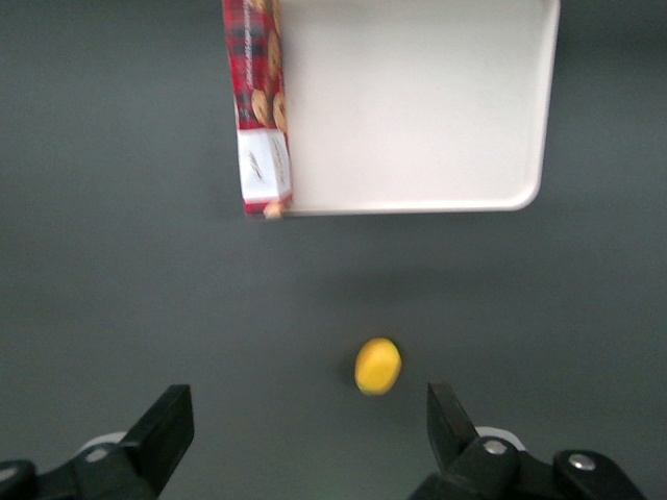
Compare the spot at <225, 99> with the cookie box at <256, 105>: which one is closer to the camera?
the cookie box at <256, 105>
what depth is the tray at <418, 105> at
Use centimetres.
48.7 centimetres
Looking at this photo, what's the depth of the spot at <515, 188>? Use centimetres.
51.2 centimetres
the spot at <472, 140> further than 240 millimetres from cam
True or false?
true
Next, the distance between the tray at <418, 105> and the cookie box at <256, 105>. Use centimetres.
19.6 centimetres
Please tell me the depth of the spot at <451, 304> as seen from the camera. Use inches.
21.9 inches
